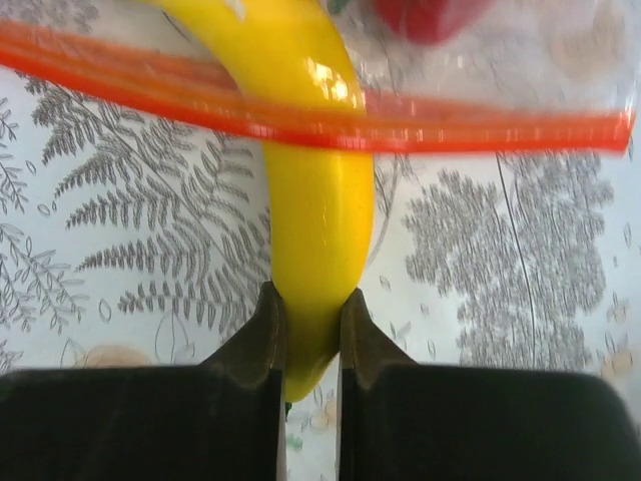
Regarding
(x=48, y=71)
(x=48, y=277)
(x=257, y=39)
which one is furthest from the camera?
(x=48, y=277)

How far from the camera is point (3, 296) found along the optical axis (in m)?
0.160

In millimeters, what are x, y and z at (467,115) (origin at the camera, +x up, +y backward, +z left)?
(49, -147, -55)

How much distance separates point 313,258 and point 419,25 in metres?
0.095

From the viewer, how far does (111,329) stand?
165 mm

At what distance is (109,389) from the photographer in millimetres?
33

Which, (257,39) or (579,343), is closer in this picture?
(257,39)

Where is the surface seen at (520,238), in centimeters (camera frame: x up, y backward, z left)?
(0.2, -16.5, -8.4)

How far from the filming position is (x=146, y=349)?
16.7 centimetres

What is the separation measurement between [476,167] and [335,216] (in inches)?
2.86

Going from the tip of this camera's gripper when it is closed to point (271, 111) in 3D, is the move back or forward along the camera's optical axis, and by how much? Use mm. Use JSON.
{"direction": "back", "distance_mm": 34}

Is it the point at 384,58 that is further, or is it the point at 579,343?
the point at 579,343

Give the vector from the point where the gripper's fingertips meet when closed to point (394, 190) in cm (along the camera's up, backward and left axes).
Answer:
(4.1, -0.9, -3.1)

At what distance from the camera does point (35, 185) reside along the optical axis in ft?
0.498

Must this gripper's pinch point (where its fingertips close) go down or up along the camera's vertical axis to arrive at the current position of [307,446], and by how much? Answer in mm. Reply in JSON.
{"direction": "down", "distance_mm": 74}

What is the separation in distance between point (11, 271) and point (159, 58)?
0.104m

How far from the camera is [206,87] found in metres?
0.136

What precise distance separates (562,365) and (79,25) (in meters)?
0.242

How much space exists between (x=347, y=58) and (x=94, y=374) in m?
0.111

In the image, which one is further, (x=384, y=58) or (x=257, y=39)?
(x=384, y=58)

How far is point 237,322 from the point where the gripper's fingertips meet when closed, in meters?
0.041

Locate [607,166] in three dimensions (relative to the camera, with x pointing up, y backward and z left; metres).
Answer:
(0.032, -0.160, -0.118)

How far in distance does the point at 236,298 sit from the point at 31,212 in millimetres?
87

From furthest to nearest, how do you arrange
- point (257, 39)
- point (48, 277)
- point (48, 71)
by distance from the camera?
point (48, 277)
point (48, 71)
point (257, 39)

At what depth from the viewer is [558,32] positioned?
149mm

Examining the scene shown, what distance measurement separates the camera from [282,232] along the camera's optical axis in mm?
126

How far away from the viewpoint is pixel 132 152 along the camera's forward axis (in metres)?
0.151
